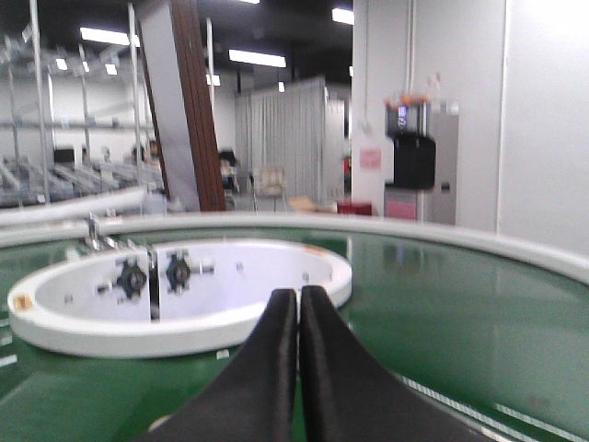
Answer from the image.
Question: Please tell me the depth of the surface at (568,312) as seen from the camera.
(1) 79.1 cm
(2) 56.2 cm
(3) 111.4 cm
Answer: 1

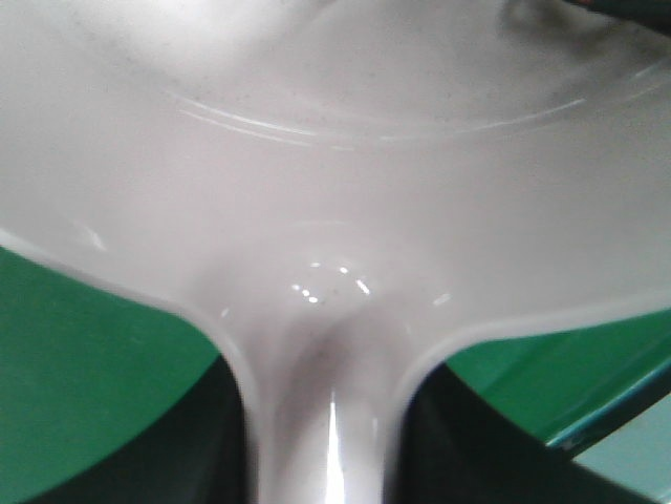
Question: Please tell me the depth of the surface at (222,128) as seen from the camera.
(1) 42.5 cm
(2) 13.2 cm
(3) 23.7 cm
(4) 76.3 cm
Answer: 2

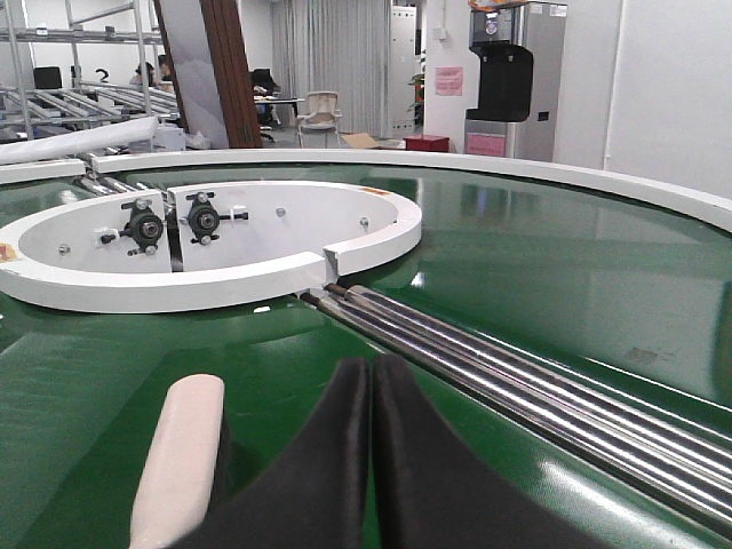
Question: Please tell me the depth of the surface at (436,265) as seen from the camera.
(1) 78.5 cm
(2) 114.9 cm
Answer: 1

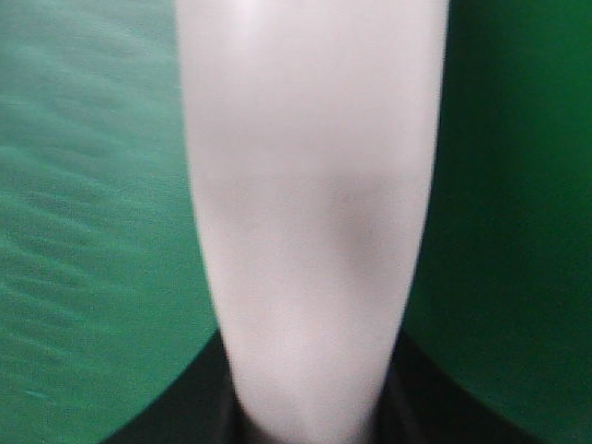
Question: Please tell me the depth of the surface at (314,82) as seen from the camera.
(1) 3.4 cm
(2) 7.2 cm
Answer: 2

